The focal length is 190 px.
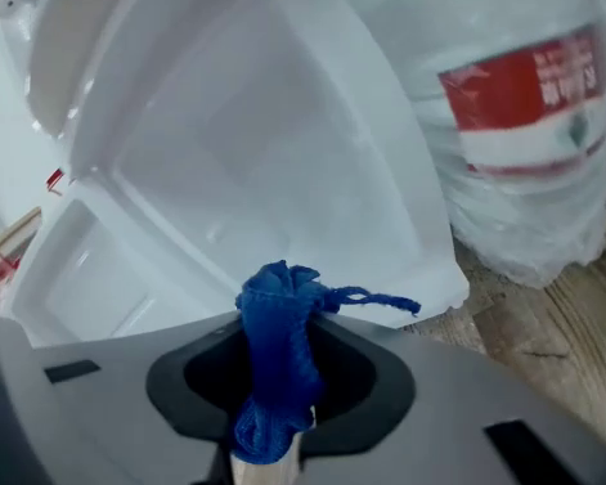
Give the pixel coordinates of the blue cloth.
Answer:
(278, 366)

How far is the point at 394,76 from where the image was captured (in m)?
0.099

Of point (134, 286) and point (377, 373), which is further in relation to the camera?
point (134, 286)

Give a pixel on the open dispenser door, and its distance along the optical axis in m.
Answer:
(264, 134), 0.138 m

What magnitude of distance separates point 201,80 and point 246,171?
8.5cm

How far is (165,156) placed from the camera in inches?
5.51

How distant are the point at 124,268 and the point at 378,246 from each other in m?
0.317

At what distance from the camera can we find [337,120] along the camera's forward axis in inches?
5.07

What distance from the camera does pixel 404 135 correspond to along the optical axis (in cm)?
13.1

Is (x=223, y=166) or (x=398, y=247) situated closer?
(x=223, y=166)

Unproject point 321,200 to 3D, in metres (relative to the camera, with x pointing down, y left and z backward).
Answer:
(-0.040, -0.017, -0.180)

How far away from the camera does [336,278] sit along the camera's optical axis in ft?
0.763

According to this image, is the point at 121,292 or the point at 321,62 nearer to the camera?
the point at 321,62

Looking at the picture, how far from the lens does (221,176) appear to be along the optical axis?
16.5 centimetres

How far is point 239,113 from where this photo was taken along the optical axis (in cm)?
12.4

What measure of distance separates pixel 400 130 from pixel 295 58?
0.096 m

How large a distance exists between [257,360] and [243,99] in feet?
0.543

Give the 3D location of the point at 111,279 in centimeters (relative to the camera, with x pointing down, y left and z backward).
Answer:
(6.1, 25.7, -19.5)

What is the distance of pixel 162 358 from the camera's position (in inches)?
2.06
